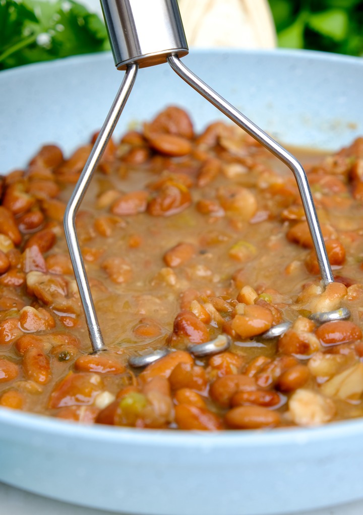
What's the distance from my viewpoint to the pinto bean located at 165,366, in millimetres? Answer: 269 mm
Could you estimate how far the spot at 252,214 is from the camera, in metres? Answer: 0.360 m
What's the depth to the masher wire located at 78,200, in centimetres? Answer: 29.1 cm
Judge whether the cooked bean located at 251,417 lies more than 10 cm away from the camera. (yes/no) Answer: Yes
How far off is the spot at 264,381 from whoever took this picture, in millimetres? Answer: 268 mm
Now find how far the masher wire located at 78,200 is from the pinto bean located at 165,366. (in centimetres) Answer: 5.9 cm
